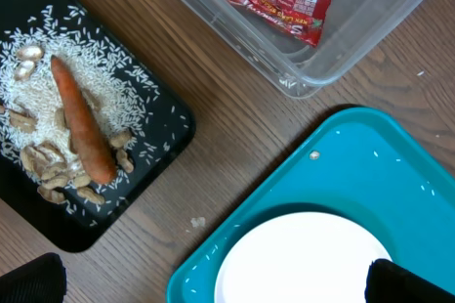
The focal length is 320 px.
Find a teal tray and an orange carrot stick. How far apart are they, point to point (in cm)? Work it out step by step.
Teal tray: pixel (375, 182), depth ≈ 31.8 cm
Orange carrot stick: pixel (89, 143), depth ≈ 29.9 cm
Gap in the image plane ≈ 28.3 cm
Depth gap = 31.8 - 29.9 = 1.9 cm
Straight-line distance = √(gap in the image plane² + depth gap²) = √(28.3² + 1.9²) = 28.4 cm
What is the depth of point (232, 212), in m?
0.331
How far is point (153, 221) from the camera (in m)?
0.339
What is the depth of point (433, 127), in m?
0.309
